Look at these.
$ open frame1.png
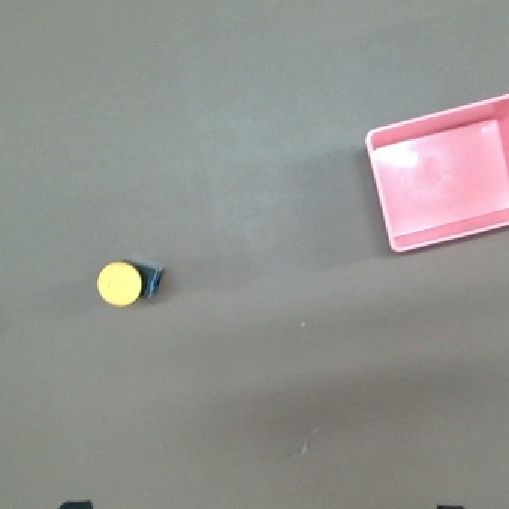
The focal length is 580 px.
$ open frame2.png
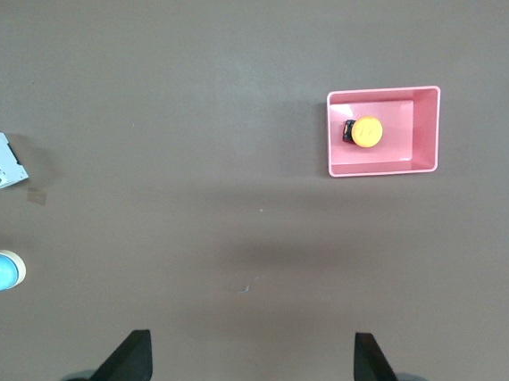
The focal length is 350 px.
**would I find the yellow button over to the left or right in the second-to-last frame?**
left

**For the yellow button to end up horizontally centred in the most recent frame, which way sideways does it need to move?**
left

